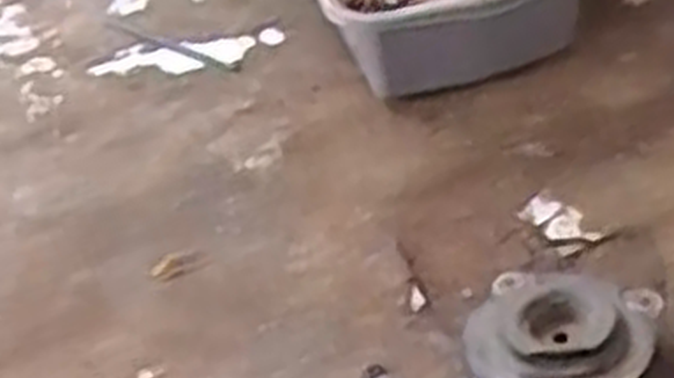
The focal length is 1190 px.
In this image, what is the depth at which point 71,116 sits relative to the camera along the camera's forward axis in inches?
43.50

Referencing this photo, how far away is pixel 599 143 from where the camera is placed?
993 millimetres

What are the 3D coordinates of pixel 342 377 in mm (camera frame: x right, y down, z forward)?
(5, 135, 873)

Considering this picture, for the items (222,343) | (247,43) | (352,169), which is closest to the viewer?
(222,343)

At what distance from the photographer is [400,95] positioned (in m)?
1.057

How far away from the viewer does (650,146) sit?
3.230ft

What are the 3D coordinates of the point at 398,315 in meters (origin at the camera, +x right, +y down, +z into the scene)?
(0.047, 0.095, 0.910)

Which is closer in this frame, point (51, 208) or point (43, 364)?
point (43, 364)

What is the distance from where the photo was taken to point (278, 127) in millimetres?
1051

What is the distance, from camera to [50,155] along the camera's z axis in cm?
107.4

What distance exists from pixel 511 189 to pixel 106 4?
456 mm

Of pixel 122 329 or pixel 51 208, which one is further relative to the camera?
pixel 51 208

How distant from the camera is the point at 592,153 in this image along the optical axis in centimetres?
99.1

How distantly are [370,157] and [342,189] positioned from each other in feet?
0.128

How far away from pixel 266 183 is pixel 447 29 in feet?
0.656

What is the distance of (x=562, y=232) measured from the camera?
0.939 metres

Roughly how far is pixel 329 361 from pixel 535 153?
0.260 meters

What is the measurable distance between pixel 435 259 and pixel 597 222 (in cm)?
13.2

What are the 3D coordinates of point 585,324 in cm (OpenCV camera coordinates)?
(16.9, 9.3, 81.0)

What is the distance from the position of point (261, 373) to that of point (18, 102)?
1.262ft

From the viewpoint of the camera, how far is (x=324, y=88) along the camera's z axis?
3.560 feet

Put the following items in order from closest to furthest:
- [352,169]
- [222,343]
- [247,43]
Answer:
1. [222,343]
2. [352,169]
3. [247,43]
